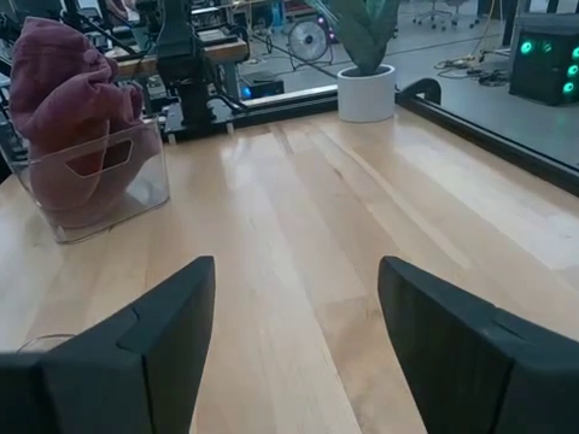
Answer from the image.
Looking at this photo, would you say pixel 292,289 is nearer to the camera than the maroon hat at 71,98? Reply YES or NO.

YES

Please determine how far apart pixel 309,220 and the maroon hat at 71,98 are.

0.272 metres

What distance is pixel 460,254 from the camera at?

0.334 metres

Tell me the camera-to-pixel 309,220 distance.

0.401 metres

